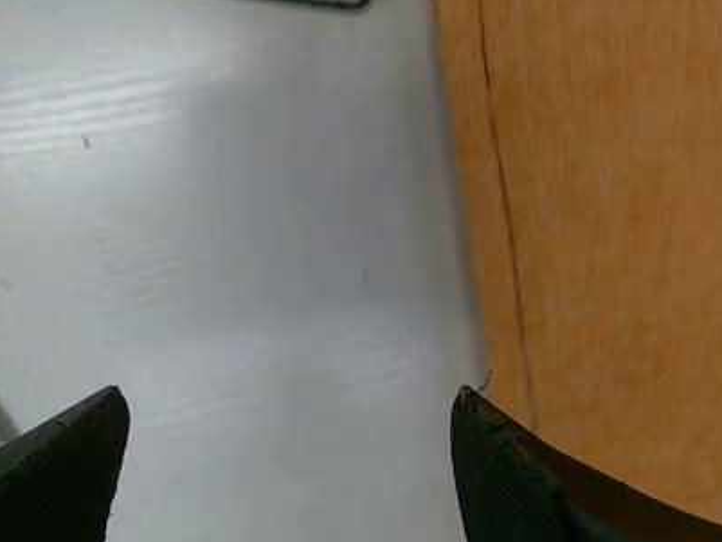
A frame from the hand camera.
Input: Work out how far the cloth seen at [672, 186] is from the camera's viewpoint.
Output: 27.5 cm
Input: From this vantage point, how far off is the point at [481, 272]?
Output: 27.4 cm
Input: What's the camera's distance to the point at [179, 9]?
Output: 24.3 cm
